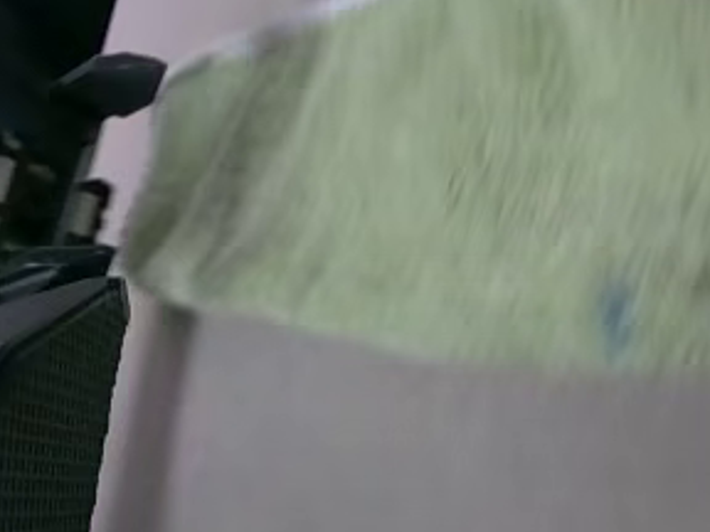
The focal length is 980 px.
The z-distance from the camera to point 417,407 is 253 millimetres.
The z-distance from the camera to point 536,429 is 214 millimetres.
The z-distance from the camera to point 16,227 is 373 millimetres.
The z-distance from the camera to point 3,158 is 370 millimetres.
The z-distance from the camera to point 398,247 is 273 millimetres.
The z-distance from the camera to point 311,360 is 303 millimetres.
